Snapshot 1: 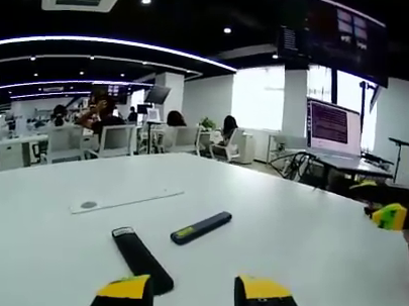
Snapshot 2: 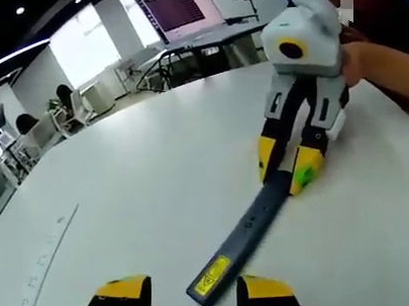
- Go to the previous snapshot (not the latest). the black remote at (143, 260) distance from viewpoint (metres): 0.24
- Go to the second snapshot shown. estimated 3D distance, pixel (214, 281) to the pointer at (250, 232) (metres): 0.05
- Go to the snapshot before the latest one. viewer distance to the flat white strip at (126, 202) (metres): 0.45
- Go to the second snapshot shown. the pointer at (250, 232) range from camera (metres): 0.16
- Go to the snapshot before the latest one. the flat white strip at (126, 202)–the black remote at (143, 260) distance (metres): 0.24
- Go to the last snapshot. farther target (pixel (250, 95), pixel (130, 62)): pixel (130, 62)
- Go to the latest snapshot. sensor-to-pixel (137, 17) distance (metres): 3.54
